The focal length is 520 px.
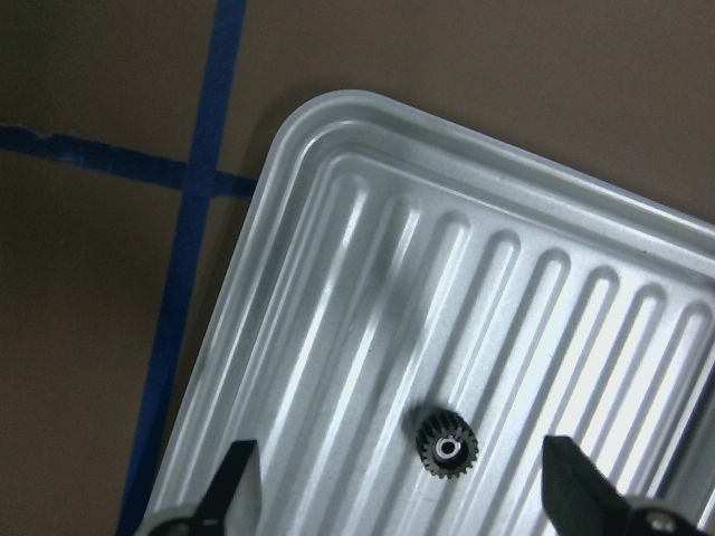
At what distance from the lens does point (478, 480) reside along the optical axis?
203 millimetres

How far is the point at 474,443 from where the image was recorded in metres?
0.189

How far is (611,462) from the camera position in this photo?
8.08 inches

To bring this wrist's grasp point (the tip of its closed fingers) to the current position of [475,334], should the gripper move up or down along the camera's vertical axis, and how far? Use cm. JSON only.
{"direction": "up", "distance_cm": 3.3}

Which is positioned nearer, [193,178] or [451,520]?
[193,178]

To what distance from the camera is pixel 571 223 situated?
19.2 centimetres

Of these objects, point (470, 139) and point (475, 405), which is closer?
point (470, 139)

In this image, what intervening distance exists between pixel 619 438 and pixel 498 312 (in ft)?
0.235

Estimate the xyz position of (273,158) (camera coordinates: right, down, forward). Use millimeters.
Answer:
(-29, -36, 171)

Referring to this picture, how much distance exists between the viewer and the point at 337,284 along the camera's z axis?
0.190 m

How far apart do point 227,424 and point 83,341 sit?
6.1cm

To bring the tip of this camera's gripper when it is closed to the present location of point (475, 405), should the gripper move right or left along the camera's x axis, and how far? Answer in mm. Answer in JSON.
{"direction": "right", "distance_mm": 33}

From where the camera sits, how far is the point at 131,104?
179 millimetres

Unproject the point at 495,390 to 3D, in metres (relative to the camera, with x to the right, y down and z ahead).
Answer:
(0.052, 0.047, 0.199)

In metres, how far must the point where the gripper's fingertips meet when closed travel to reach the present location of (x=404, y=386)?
0.039

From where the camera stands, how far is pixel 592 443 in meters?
0.204

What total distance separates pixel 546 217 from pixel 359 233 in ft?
0.228

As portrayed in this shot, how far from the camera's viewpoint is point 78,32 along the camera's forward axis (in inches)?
6.90

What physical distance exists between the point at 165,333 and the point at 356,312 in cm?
7.0

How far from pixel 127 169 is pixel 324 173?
0.069 m

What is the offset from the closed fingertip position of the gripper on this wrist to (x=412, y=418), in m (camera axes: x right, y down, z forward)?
(0.008, 0.000, 0.038)

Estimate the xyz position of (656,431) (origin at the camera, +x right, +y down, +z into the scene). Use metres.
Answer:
(0.117, 0.065, 0.205)

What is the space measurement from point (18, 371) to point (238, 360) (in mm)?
80

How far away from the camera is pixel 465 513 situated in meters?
0.204
